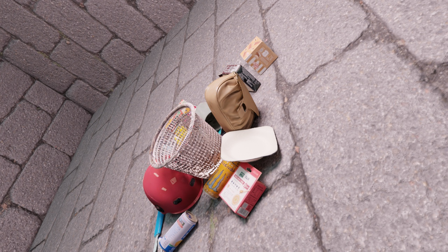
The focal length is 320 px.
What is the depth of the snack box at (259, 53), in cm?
121.9
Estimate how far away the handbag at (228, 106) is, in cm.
103.1
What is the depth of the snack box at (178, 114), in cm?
148.3
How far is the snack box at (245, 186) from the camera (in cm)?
89.2
